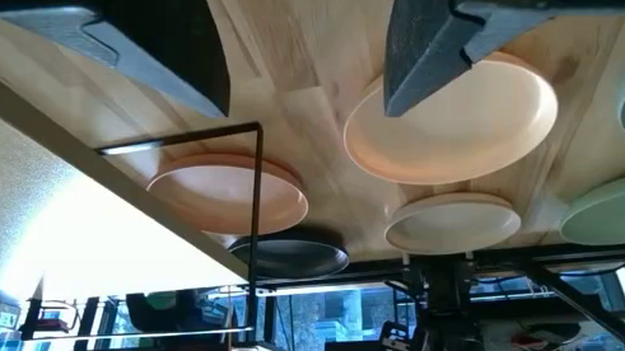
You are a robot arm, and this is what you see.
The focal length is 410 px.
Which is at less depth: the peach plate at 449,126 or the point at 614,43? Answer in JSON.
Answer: {"estimate": "point at 614,43"}
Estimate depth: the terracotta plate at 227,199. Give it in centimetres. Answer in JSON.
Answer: {"estimate_cm": 53.0}
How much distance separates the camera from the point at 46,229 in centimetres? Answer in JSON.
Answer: {"estimate_cm": 23.6}
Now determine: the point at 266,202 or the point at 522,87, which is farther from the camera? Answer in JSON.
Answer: {"estimate": "point at 266,202"}
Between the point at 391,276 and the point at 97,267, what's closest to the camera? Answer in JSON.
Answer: {"estimate": "point at 97,267"}
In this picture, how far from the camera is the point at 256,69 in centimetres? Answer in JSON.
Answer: {"estimate_cm": 33.2}
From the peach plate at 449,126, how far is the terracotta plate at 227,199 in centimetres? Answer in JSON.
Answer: {"estimate_cm": 28.8}
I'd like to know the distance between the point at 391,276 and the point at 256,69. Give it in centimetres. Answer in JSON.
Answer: {"estimate_cm": 54.8}
